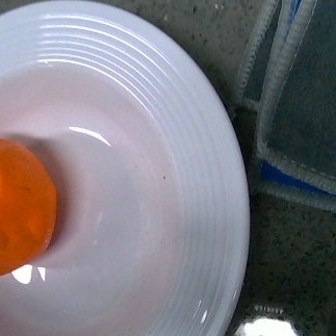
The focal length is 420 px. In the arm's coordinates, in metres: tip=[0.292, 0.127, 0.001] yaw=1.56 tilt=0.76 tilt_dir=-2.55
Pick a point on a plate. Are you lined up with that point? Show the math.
Plate: pixel (199, 174)
Spot straight below the gripper: (220, 291)
Gap right in the picture ~ -0.009 m
Gap up in the picture ~ 0.047 m
Picture right, in the arm's axes = (cos(yaw), sin(yaw)) = (cos(1.56), sin(1.56)) = (0.011, 1.000)
Picture up, in the arm's axes = (-sin(yaw), cos(yaw)) = (-1.000, 0.011)
Move = gap right * picture right + gap up * picture up = -0.009 * (0.011, 1.000) + 0.047 * (-1.000, 0.011) = (-0.047, -0.008) m
Goal = tip + move = (0.292, 0.127) + (-0.047, -0.008) = (0.245, 0.119) m
Length of the move = sqrt((-0.047)**2 + (-0.008)**2) = 0.048 m
Lined up (within 0.02 m)? 0.048 >= 0.02, so no
